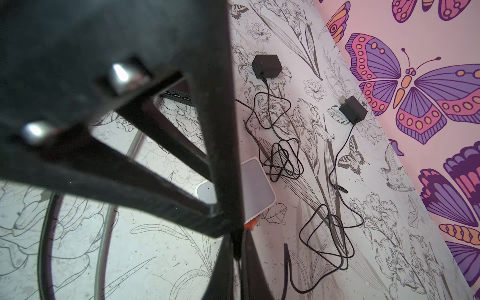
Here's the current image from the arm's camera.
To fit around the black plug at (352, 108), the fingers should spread 5.3 cm.
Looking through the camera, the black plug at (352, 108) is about 37.5 cm away.
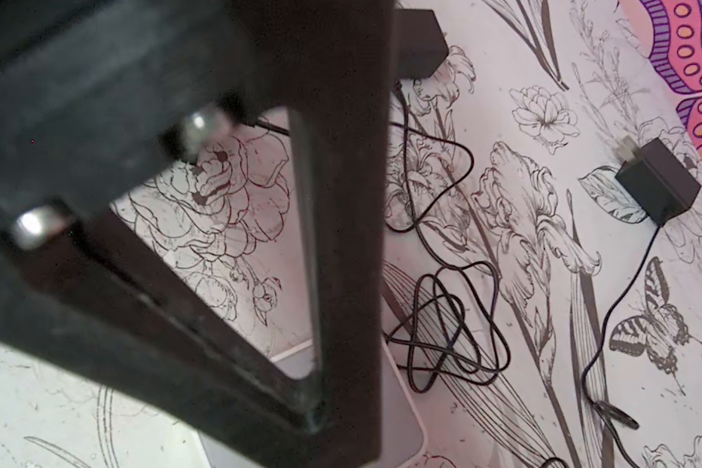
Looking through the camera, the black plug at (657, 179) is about 37.6 cm away.
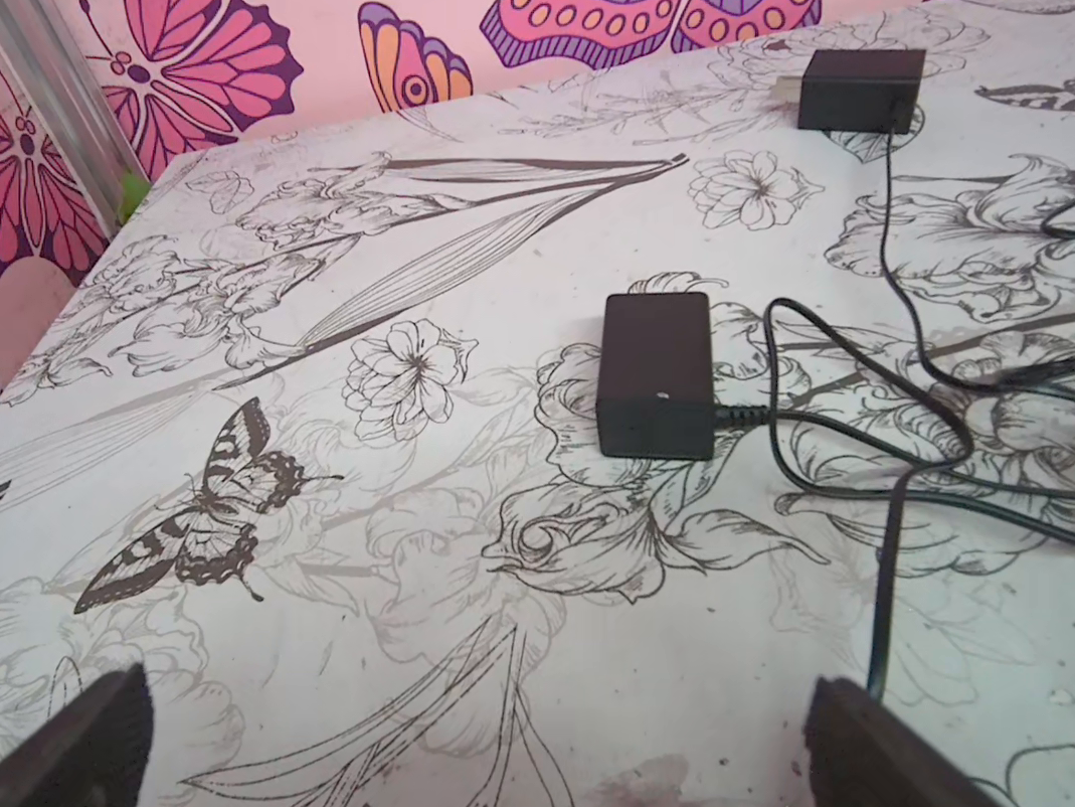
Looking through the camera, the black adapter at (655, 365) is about 21.0 cm away.
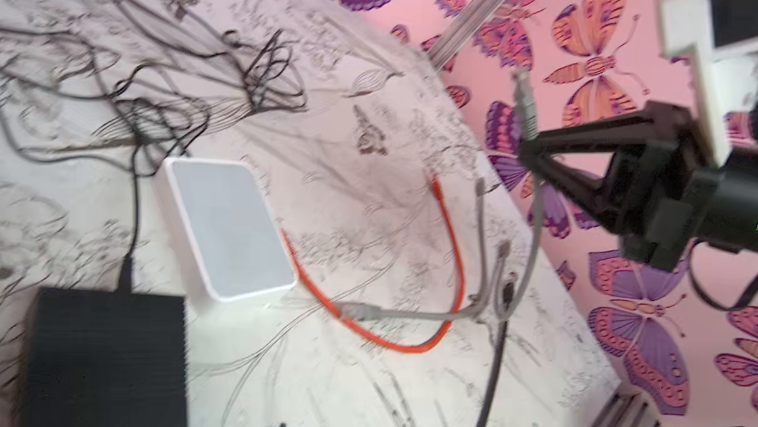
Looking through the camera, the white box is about 27.8 cm away.
